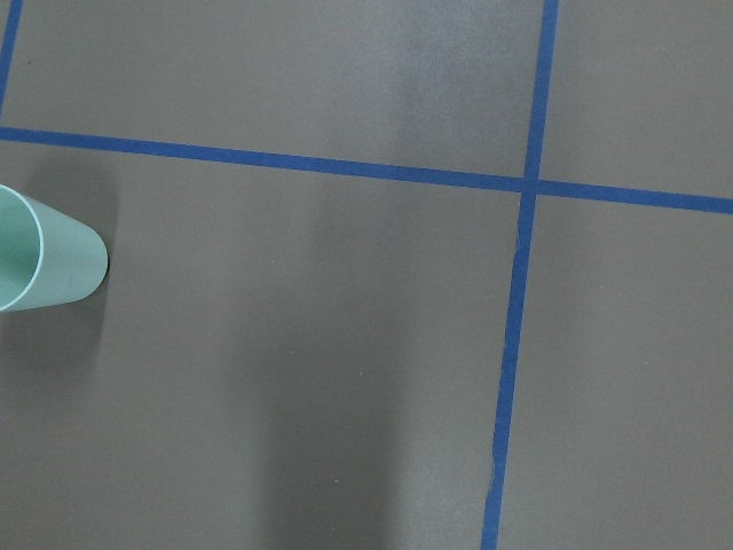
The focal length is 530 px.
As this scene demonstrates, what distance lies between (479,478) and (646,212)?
0.216 metres

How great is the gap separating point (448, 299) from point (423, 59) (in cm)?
17.4

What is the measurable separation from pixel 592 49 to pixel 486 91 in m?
0.080

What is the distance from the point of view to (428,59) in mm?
381

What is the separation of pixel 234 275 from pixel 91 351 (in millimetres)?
119

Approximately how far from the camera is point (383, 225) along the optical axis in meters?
0.376

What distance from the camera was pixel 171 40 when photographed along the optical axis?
396mm

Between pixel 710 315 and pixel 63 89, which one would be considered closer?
pixel 710 315

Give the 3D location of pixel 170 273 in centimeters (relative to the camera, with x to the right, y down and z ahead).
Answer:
(-14.3, 0.0, 38.5)

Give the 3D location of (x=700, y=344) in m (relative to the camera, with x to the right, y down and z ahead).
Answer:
(0.225, 0.048, 0.356)

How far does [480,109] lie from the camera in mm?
376

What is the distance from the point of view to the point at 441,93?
379mm

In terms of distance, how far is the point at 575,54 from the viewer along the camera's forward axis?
0.374 m

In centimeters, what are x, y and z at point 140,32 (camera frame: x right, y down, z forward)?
(-17.1, -18.1, 39.8)

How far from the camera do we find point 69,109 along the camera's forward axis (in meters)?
0.398

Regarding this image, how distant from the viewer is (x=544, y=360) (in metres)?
0.362

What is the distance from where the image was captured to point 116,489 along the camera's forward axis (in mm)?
377

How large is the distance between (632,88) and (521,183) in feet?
0.335

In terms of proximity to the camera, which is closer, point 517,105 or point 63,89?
point 517,105

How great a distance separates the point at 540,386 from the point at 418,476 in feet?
0.339
